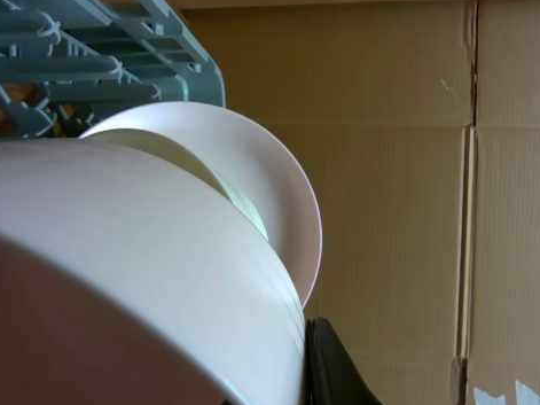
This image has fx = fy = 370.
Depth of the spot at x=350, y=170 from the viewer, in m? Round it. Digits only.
0.57
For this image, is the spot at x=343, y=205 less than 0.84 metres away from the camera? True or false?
true
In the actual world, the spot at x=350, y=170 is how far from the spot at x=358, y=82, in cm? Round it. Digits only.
14
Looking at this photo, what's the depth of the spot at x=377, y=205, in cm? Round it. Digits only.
57
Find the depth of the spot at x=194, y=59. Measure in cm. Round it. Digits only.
34
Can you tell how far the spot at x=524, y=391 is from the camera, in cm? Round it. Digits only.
55
